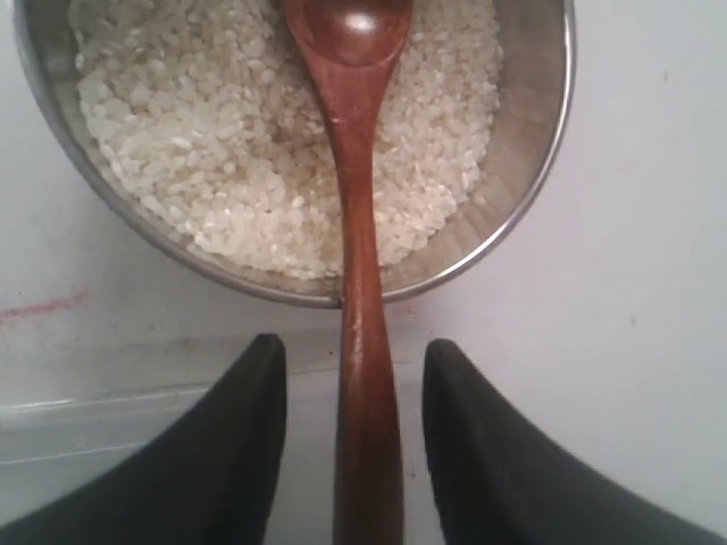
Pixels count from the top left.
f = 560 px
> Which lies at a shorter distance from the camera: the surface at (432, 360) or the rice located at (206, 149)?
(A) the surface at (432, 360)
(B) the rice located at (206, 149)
A
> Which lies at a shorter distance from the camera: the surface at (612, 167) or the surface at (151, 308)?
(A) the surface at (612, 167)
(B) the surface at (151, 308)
B
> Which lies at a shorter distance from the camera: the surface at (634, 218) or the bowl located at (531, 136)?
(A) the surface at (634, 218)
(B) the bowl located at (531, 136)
B
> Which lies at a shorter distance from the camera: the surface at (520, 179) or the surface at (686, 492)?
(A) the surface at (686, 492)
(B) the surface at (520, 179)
B
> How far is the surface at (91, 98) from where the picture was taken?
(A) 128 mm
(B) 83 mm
A
